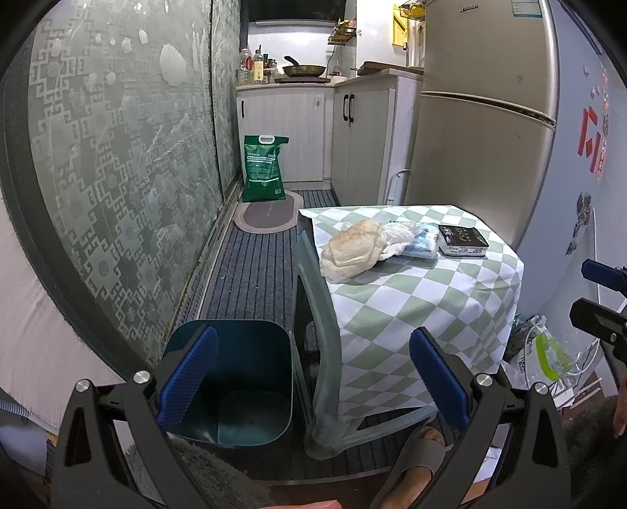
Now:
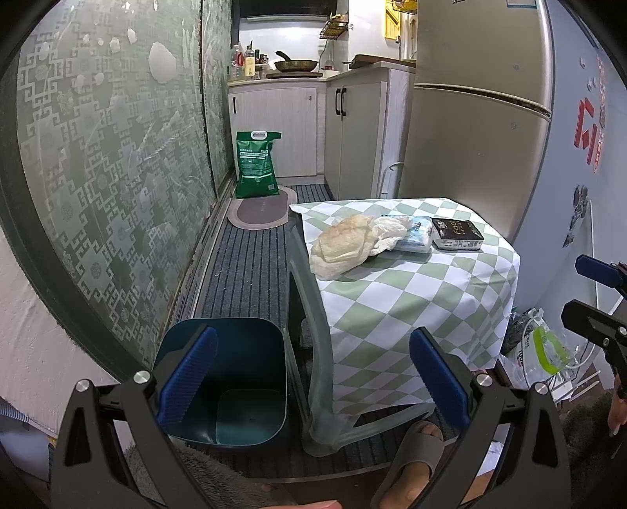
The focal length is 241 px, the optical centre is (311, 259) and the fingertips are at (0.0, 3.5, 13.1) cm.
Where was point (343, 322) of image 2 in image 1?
[352, 324]
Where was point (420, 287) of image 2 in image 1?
[427, 292]
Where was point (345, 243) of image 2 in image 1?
[354, 248]
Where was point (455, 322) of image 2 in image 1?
[460, 326]
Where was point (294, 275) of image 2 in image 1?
[302, 278]
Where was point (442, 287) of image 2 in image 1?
[448, 292]
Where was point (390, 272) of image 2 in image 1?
[398, 276]
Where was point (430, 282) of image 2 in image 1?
[436, 287]
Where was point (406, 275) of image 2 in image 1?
[413, 280]
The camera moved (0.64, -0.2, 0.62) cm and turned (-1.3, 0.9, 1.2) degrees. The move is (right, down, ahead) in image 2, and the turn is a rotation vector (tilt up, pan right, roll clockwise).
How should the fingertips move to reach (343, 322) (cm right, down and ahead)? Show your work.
Same point in image 1: (352, 324)
Lens distortion: small
Corrected for the turn = (352, 324) rotated by (1.3, -0.9, -1.2) degrees = (349, 317)
Parallax in x = 349 − 343 = 6 px, too small to triangulate
Estimated depth ≈ 19.7 cm
Right of the camera ≈ 2.7 cm
Down from the camera ≈ 5.3 cm
From the fingertips = (right, down, depth) − fingertips = (2.7, 5.3, 19.7) − (0.0, 3.5, 13.1) = (2.7, 1.8, 6.6) cm
Between the fingers? no
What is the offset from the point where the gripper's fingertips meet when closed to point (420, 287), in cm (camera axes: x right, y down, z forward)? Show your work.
Same point in image 1: (427, 292)
Lens distortion: small
Corrected for the turn = (427, 292) rotated by (1.3, -0.9, -1.2) degrees = (423, 284)
Parallax in x = 423 − 420 = 3 px, too small to triangulate
Estimated depth ≈ 21.9 cm
Right of the camera ≈ 10.8 cm
Down from the camera ≈ 2.8 cm
From the fingertips = (right, down, depth) − fingertips = (10.8, 2.8, 21.9) − (0.0, 3.5, 13.1) = (10.8, -0.7, 8.8) cm
Between the fingers? no
